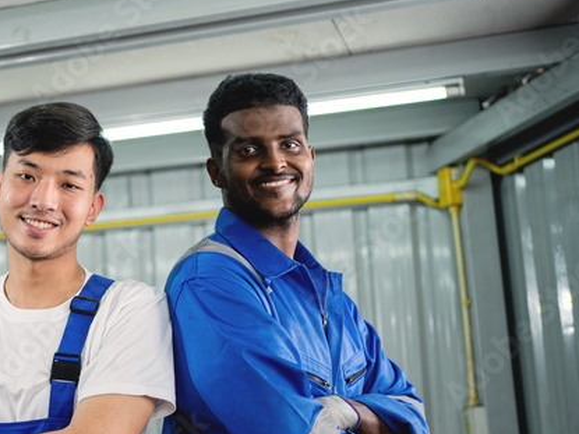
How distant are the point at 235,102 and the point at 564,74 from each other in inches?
120

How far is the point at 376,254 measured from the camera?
6.13m

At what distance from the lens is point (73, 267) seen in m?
2.08

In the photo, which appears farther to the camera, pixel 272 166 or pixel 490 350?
pixel 490 350

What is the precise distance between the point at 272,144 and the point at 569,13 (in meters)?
3.17

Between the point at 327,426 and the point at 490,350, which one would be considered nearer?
the point at 327,426

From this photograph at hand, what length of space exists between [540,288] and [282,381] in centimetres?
396

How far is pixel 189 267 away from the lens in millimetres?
2238

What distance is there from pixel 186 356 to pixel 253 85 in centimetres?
83

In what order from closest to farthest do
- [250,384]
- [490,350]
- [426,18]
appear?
1. [250,384]
2. [426,18]
3. [490,350]

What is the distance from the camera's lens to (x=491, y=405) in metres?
5.80

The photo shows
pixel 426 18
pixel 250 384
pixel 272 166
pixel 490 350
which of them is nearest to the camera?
pixel 250 384

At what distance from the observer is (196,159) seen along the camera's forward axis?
6.18 meters

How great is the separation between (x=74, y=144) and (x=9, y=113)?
3.71 metres

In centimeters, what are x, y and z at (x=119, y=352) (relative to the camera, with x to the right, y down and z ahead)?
(-37, 29, 186)

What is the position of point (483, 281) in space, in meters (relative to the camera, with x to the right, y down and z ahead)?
(1.26, 0.42, 5.93)

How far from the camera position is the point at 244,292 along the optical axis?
84.2 inches

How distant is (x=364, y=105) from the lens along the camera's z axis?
5214mm

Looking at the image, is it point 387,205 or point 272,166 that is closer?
point 272,166

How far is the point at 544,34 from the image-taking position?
5.15 meters

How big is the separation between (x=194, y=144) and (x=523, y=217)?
2.23m

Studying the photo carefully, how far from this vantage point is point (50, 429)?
5.93 ft

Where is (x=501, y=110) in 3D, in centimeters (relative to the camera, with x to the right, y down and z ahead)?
(124, -63, 537)
